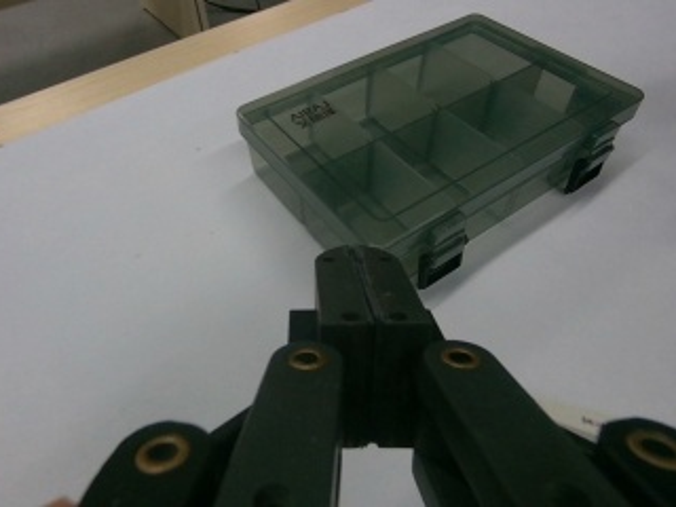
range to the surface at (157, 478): 5.2 cm
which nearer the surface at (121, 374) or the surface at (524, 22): the surface at (121, 374)
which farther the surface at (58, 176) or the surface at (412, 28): the surface at (412, 28)
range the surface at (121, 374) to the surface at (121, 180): 14.2 cm
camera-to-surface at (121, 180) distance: 29.9 cm
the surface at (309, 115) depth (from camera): 27.0 cm
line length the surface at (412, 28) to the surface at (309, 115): 21.0 cm
